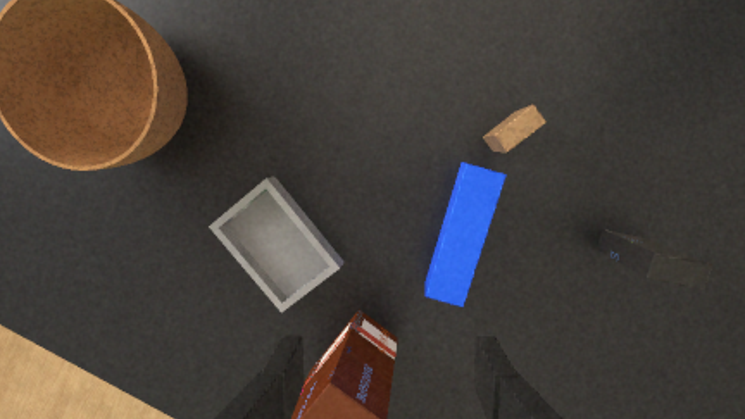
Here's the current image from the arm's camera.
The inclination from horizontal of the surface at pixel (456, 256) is 0 degrees.
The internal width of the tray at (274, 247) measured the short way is 0.046 m.
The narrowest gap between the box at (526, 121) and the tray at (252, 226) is 0.134 m.
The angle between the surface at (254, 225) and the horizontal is 0 degrees.
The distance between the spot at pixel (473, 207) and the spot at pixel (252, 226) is 0.162 m.
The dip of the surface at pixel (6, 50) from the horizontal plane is 88 degrees.
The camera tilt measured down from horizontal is 80 degrees.
